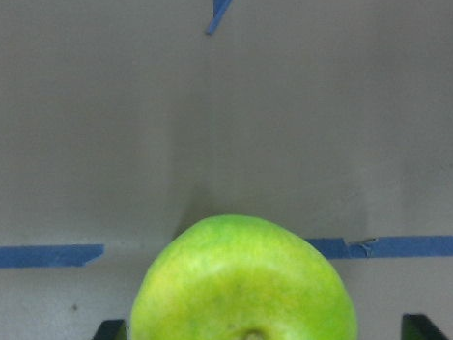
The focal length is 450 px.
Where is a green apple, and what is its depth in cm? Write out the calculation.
Position in the image: (244, 311)
Endpoints: (133, 305), (353, 305)
Apparent span = 353 - 133 = 220 px
True span ~ 8.4 cm
Distance from the camera = focal length * true span / apparent span = 450 * 8.4 / 220 = 17.2 cm
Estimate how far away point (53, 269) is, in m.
0.203
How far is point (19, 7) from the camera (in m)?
0.198
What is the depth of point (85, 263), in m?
0.204
